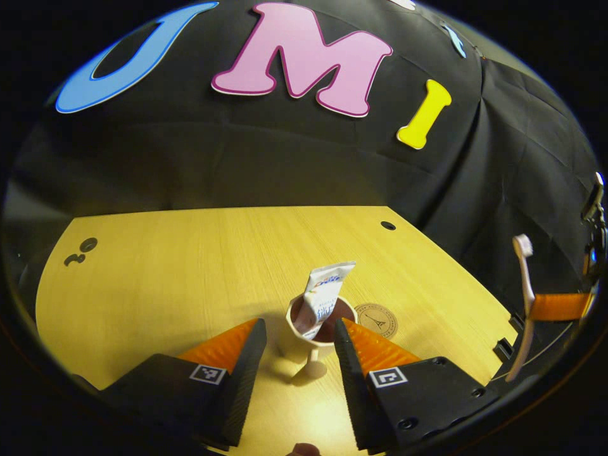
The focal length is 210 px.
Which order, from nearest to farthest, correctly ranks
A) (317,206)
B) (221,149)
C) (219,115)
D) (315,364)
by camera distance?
(315,364) → (219,115) → (221,149) → (317,206)

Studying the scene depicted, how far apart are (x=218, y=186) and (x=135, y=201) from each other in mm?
221

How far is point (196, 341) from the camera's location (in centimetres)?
20.5

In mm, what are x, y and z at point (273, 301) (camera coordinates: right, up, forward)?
(-49, -133, 301)

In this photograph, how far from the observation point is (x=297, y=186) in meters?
0.520

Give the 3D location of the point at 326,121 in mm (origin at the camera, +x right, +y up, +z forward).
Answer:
(50, 272, 396)

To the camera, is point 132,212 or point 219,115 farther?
point 132,212

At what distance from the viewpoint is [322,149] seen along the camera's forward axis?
0.453 m

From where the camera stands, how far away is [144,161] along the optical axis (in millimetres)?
302

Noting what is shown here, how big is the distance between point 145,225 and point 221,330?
1.108 feet

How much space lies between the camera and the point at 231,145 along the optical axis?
368 mm

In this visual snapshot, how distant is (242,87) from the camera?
0.892 feet

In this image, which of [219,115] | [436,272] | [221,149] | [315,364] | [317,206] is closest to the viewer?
[315,364]

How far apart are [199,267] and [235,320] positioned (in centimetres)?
13.3

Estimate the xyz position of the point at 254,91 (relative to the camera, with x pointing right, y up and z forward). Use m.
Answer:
(-0.090, 0.288, 0.288)

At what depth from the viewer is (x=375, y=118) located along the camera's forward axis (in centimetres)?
42.8

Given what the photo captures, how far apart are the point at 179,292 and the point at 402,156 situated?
0.689 meters

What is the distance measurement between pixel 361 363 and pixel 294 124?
0.448 metres

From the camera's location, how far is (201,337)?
0.212 metres

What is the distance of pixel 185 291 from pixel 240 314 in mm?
100

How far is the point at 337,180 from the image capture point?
0.551m

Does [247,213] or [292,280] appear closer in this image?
[292,280]
